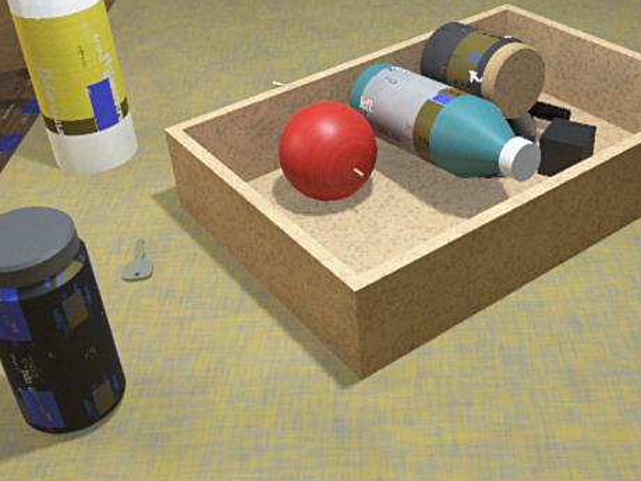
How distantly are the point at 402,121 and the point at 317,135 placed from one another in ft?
0.233

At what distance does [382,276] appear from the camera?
512mm

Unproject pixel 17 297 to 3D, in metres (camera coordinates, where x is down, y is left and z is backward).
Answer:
(0.030, 0.162, -0.465)

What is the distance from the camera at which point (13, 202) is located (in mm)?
754

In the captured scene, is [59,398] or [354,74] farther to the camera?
[354,74]

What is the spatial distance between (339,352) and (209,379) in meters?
0.086

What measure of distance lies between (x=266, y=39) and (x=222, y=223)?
409 mm

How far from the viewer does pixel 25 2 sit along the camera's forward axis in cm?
68.8

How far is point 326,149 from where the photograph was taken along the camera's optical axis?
2.151 feet

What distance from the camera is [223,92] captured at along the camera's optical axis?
894 mm

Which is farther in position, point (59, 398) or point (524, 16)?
point (524, 16)

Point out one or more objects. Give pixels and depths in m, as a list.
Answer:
- block [565,145]: 0.687 m
- jar [45,318]: 0.476 m
- bottle [442,124]: 0.638 m
- key [138,265]: 0.661 m

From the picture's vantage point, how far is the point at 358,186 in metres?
0.686

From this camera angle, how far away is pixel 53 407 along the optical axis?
1.686 feet

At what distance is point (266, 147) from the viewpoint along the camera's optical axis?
738 millimetres

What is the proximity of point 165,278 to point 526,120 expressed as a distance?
331mm

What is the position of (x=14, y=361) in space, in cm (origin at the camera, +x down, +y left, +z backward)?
(6.9, 17.4, -49.4)

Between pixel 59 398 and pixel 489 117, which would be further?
pixel 489 117
